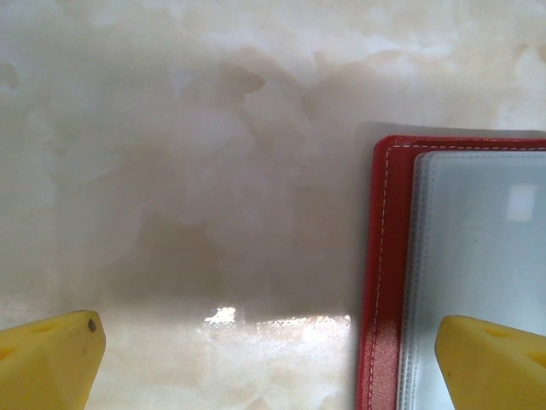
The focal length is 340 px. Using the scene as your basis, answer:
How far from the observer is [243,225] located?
10.6 centimetres

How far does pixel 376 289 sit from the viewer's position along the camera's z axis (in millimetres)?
109

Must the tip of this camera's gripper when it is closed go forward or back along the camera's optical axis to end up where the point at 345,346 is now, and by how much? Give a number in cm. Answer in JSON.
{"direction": "forward", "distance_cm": 2.2}

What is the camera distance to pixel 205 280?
0.11m

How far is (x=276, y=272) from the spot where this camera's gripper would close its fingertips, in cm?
2.1

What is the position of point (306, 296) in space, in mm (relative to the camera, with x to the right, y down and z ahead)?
(13, 29, 111)

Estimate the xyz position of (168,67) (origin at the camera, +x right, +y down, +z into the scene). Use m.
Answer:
(-0.028, -0.040, 0.096)

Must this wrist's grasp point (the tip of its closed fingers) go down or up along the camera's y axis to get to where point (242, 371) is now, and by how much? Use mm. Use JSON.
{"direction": "down", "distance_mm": 22}

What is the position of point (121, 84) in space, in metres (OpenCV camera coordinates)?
(-0.042, -0.035, 0.096)

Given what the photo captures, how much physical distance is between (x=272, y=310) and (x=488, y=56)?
10.4cm

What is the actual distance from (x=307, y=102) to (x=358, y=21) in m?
0.03

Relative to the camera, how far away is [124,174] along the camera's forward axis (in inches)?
3.94

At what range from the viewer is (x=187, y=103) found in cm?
9.8

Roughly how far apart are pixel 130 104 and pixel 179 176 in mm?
25

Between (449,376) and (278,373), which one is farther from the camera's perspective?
(278,373)

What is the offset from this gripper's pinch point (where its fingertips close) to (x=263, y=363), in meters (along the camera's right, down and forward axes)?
(-0.002, 0.019, 0.021)

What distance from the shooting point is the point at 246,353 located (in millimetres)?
113

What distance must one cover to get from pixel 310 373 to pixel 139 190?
0.08 meters

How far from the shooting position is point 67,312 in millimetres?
106

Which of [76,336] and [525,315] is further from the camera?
[525,315]

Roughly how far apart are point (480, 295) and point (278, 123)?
0.276 ft

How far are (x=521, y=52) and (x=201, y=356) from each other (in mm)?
140

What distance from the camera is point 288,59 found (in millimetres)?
98

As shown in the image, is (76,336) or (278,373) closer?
(76,336)

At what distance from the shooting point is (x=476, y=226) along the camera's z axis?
10.2 cm
